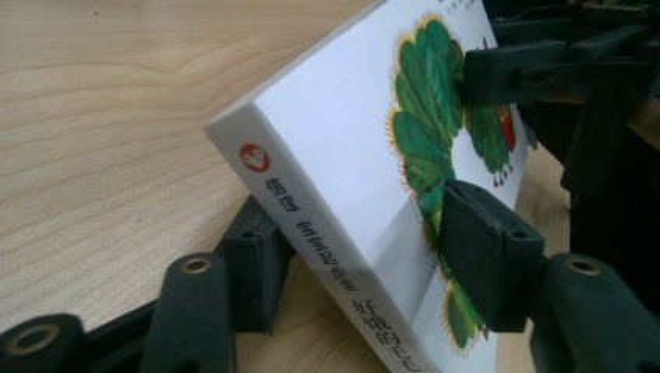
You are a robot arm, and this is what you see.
The surface at [290, 90] lies at roughly 0.069 m from the camera.
The surface at [165, 190] lies at roughly 0.125 m from the camera.
The surface at [246, 20] lies at roughly 0.224 m from the camera.
